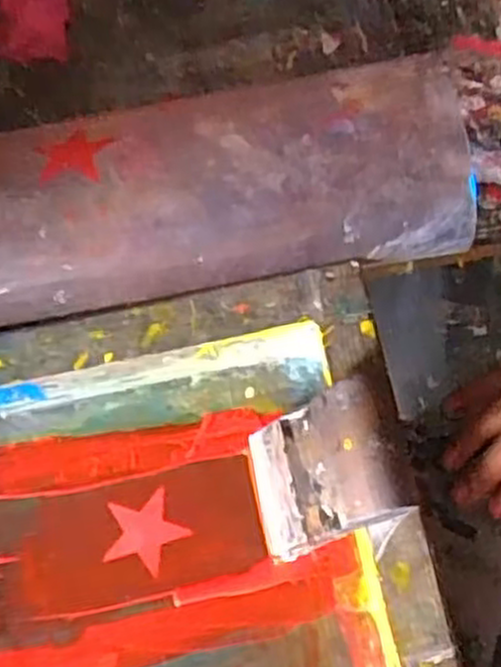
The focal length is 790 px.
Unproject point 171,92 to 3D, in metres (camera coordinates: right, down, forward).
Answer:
(-0.048, -0.150, 0.510)

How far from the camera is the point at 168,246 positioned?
388 mm

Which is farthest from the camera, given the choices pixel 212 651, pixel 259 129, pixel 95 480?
pixel 259 129

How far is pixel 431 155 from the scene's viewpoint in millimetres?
465

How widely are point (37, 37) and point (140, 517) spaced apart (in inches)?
12.46

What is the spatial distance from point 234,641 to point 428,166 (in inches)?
11.18

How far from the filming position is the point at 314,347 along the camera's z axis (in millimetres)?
392

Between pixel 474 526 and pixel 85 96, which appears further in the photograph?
pixel 85 96

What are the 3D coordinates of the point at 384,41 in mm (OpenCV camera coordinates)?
(85, -185, 498)

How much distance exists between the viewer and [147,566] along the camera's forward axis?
39.8cm

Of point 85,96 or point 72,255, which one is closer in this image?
point 72,255

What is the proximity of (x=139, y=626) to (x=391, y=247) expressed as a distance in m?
0.222

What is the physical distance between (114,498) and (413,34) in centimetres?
33.3

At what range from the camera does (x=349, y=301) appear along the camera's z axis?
0.390 m

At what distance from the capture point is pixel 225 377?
42.7 centimetres

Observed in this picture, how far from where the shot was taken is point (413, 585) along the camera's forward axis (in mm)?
339

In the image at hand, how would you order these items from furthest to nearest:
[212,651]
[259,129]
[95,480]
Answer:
[259,129]
[95,480]
[212,651]

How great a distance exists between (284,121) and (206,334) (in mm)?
166

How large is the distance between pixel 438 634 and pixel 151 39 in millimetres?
398

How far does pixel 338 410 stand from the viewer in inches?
13.32

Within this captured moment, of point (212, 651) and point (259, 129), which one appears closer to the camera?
point (212, 651)

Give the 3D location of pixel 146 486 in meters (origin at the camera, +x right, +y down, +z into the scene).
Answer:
(-0.052, 0.078, 0.412)

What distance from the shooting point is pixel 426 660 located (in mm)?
326
